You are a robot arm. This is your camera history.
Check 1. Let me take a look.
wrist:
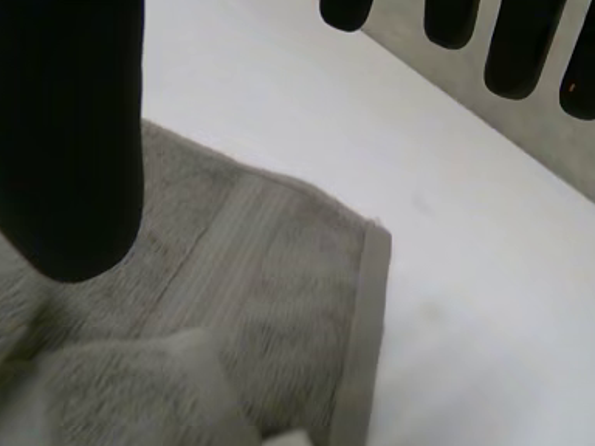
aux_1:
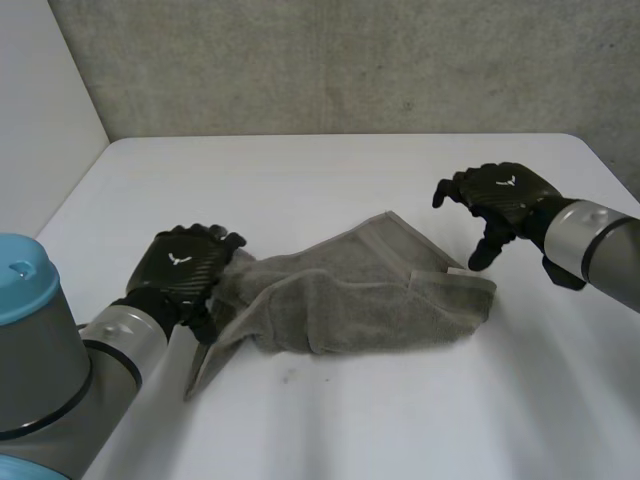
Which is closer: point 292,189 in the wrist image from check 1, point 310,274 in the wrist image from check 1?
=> point 310,274 in the wrist image from check 1
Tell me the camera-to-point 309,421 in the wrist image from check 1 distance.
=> 257 mm
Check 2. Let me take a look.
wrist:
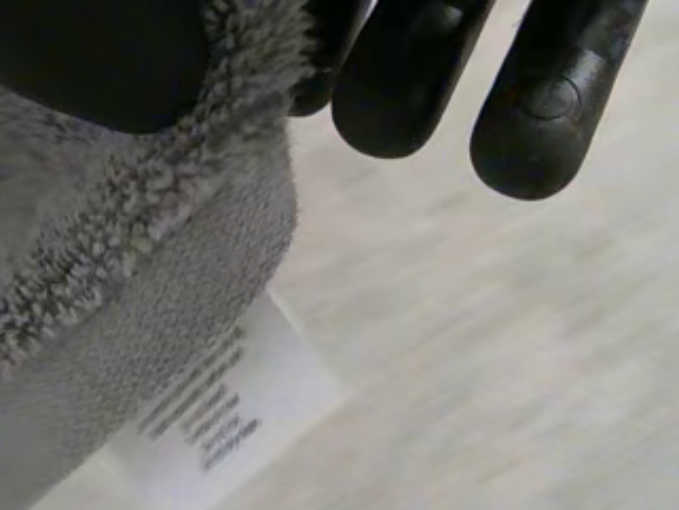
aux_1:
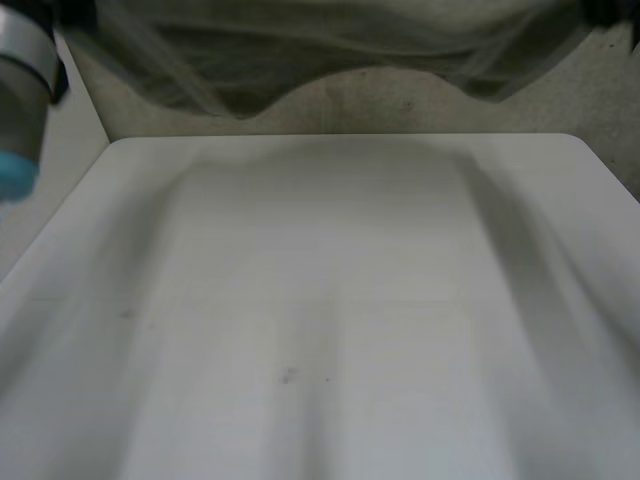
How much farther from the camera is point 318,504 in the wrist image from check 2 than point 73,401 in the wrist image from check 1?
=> 325 mm
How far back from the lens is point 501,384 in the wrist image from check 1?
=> 327 mm
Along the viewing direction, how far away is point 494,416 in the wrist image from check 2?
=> 567 mm
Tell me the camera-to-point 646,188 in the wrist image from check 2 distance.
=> 574 mm
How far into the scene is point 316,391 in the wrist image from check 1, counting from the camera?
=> 272 mm
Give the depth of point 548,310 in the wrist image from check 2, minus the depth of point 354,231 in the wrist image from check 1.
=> 184 mm
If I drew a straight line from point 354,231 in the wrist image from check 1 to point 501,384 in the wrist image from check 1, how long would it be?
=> 126 mm
